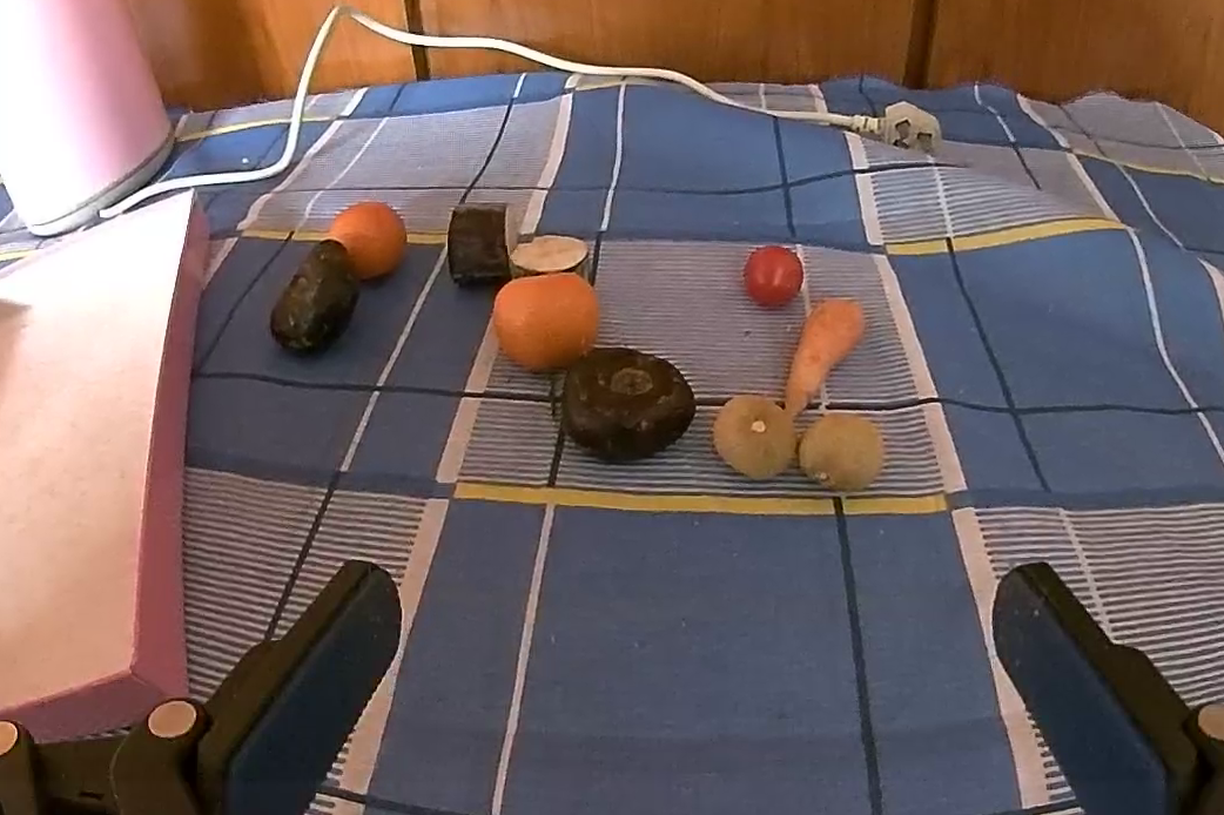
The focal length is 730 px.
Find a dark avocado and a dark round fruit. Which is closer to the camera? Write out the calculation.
Dark avocado: at (311, 298), depth ≈ 26.4 cm
Dark round fruit: at (625, 402), depth ≈ 23.6 cm
Depths: 23.6 < 26.4
Answer: dark round fruit
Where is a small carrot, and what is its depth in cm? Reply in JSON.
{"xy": [825, 341], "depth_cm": 27.2}
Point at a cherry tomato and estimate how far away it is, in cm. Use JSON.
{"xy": [771, 275], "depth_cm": 30.1}
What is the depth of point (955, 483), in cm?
23.5
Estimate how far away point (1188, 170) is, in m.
0.441
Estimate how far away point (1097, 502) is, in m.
0.228
